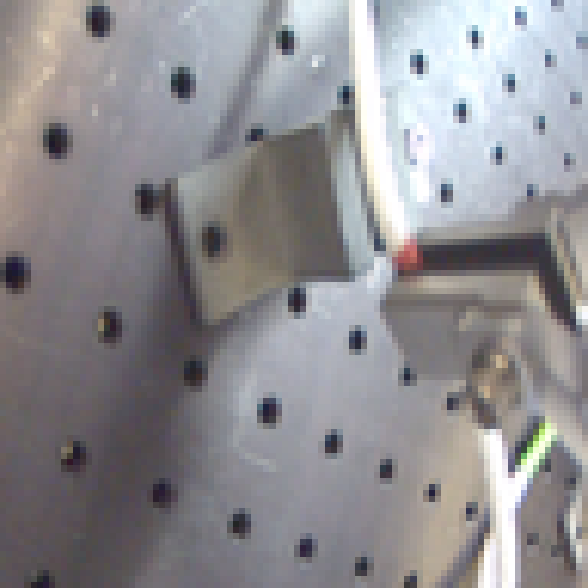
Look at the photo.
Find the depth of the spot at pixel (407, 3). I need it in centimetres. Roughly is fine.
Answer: 20 cm.
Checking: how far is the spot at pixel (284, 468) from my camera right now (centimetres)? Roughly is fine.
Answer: Estimated at 17 cm.
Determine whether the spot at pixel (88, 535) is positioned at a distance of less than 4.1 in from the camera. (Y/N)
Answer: N
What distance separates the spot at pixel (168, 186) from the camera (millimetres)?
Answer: Around 150 mm.
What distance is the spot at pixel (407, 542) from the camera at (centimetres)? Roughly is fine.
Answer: Looks like 20 cm.
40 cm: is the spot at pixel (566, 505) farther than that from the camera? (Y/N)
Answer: N
